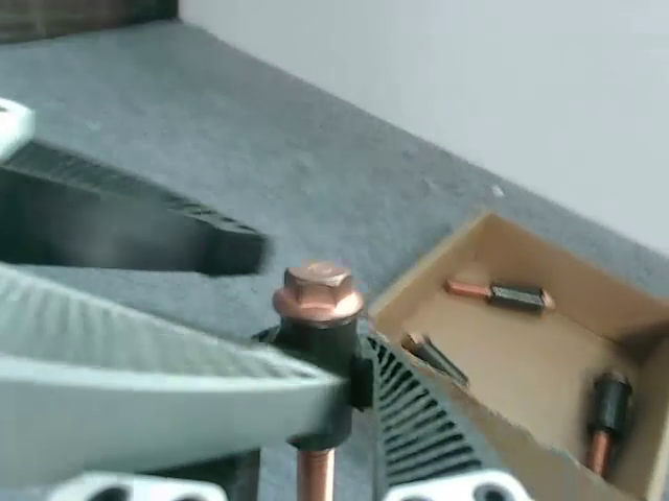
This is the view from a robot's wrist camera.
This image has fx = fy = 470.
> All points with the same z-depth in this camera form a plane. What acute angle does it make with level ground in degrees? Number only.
52
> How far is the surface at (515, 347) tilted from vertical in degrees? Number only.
88
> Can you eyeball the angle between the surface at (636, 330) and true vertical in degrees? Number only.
6
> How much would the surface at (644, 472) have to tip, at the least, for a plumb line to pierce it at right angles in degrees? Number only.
82
